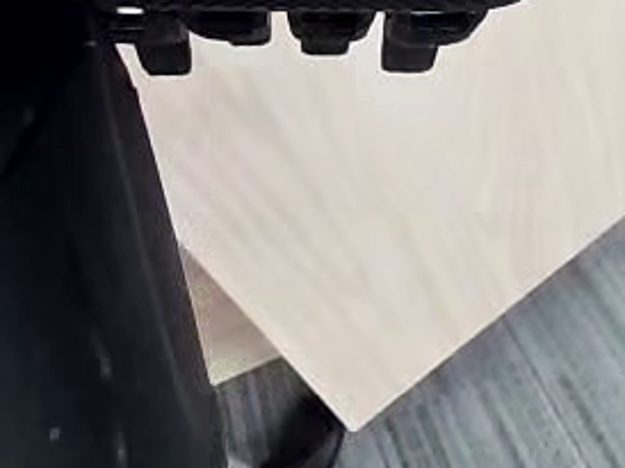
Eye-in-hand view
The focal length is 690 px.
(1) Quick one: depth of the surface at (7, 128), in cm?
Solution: 5.3 cm.
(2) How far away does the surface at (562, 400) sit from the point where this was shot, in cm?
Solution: 73.7 cm.
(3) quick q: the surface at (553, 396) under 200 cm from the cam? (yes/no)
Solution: Yes.
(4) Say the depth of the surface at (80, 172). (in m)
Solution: 0.062 m.
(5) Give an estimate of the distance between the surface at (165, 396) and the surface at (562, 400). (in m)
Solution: 0.720 m.
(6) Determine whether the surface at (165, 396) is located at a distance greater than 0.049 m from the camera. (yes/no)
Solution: Yes.
